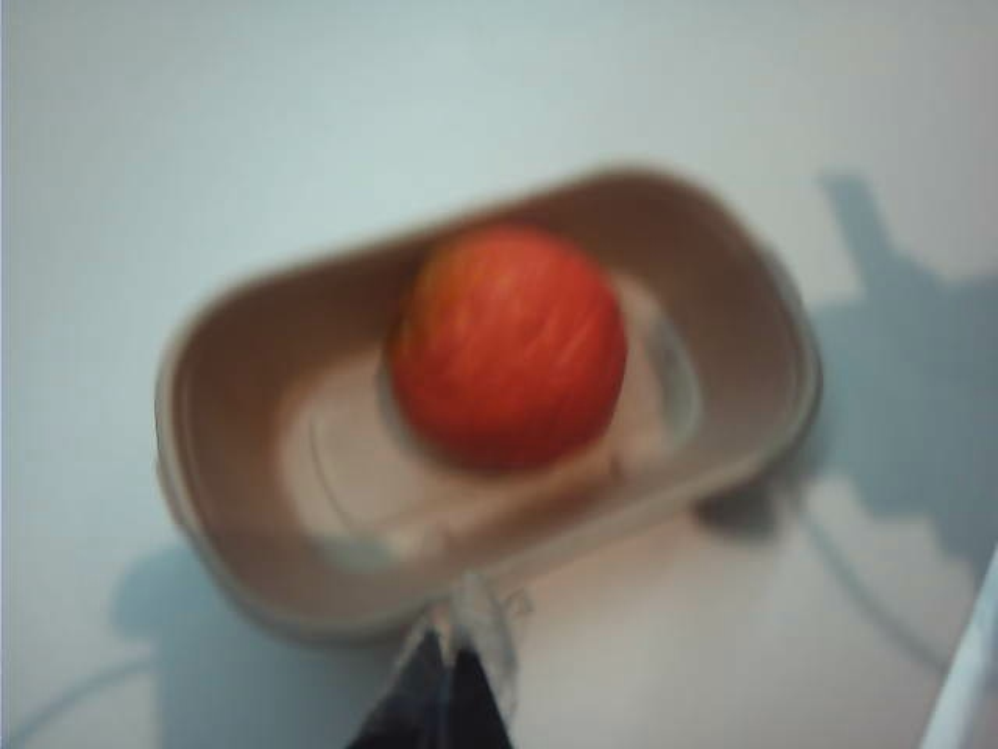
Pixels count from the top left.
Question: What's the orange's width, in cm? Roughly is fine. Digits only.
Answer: 7

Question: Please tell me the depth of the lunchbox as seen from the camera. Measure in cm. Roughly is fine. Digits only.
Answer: 20

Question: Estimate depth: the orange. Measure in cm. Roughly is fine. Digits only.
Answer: 18

